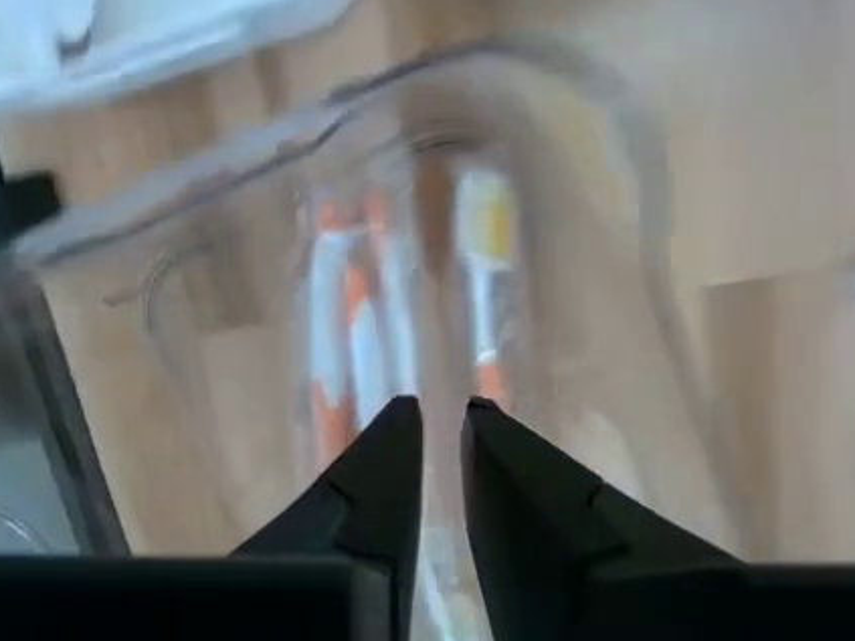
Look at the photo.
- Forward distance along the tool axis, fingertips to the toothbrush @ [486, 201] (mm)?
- About 120 mm.
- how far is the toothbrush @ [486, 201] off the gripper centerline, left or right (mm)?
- Right: 24 mm.
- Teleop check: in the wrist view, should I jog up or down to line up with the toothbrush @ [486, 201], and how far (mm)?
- Up: 13 mm.
